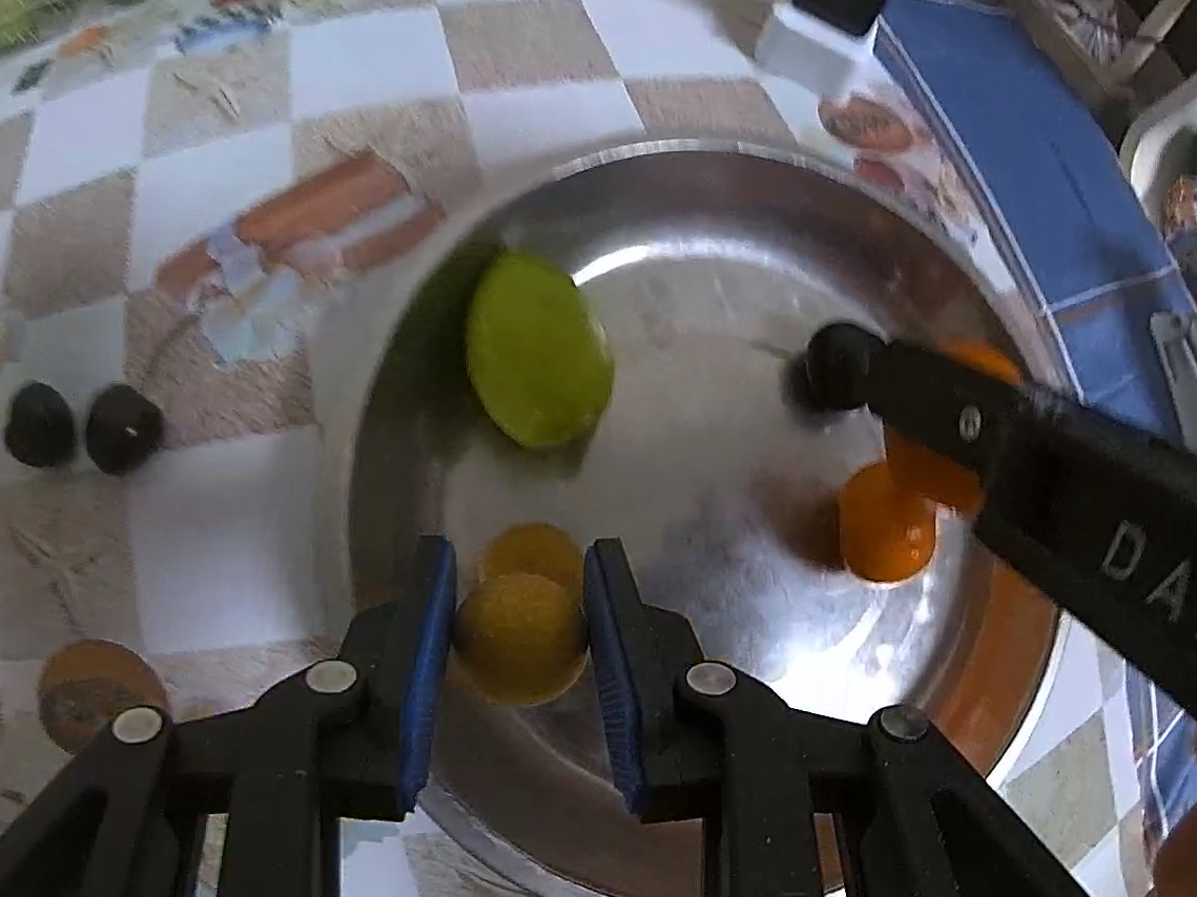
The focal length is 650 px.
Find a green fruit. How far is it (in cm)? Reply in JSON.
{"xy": [538, 359], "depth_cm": 16.2}
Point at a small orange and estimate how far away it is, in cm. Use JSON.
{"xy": [888, 525], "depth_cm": 14.9}
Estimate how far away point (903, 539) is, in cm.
14.7
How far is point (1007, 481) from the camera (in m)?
0.062
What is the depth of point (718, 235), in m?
0.206
